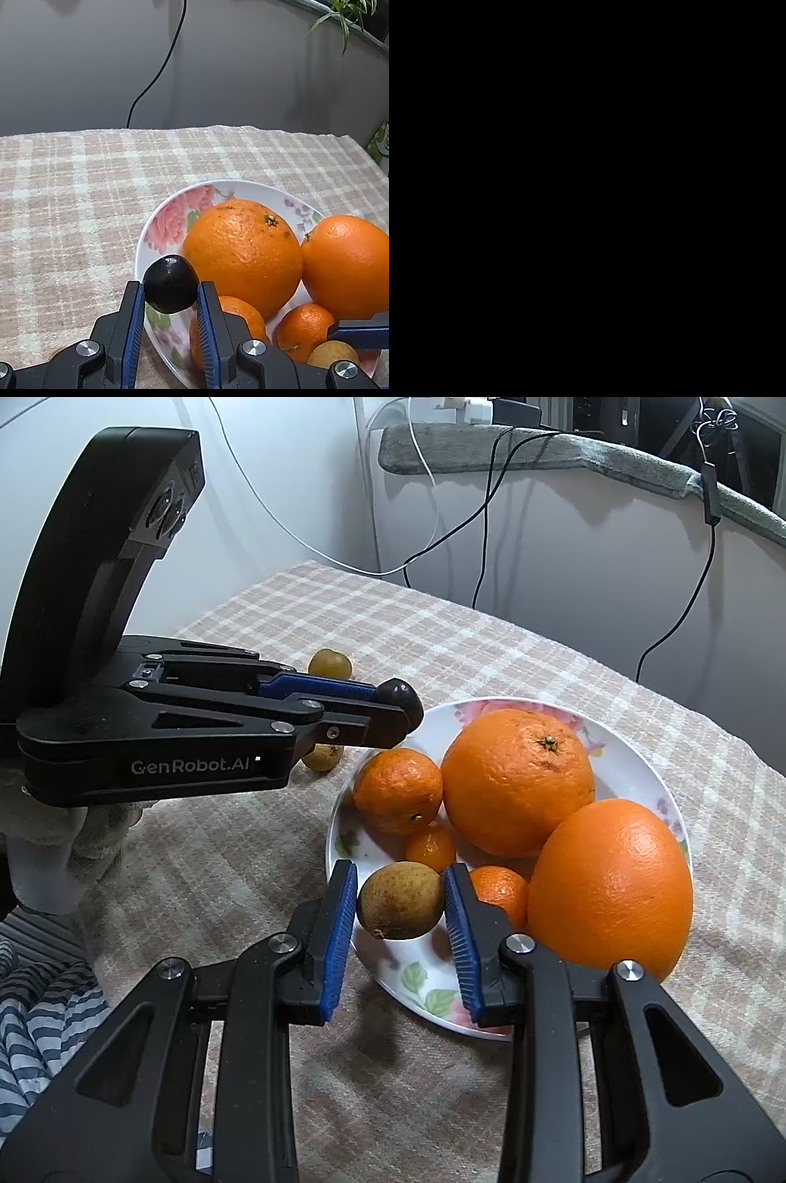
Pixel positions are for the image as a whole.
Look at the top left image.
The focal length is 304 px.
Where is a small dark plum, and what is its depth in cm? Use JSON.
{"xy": [170, 291], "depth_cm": 11.7}
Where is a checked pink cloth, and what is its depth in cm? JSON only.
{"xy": [19, 200], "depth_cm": 20.6}
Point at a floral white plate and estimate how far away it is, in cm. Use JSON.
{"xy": [177, 206], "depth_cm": 20.1}
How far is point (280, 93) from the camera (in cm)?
52.5
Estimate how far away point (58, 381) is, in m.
0.06
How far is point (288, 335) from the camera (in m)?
0.15
